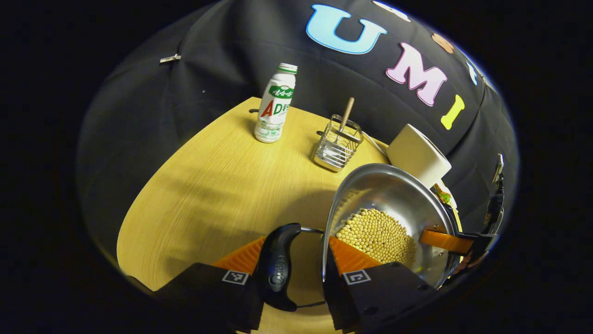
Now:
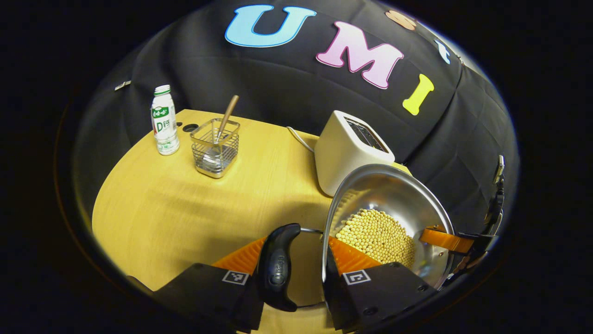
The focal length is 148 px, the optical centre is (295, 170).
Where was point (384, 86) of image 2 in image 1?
[431, 104]
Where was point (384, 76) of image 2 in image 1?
[432, 95]
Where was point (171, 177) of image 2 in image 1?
[288, 169]
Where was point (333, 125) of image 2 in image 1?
[407, 136]
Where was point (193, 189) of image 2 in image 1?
[321, 183]
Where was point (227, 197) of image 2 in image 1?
hidden
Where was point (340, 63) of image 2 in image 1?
[403, 80]
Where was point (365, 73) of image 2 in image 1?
[419, 91]
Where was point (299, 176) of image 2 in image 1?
hidden
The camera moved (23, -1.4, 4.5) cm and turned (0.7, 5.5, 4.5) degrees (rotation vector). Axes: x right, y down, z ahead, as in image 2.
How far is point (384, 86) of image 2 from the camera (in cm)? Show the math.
Match in image 1: (431, 104)
Lens distortion: too large to triangulate
Depth ≈ 48.1 cm
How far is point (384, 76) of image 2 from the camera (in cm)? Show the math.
Match in image 1: (432, 95)
Lens distortion: too large to triangulate
Depth ≈ 44.2 cm
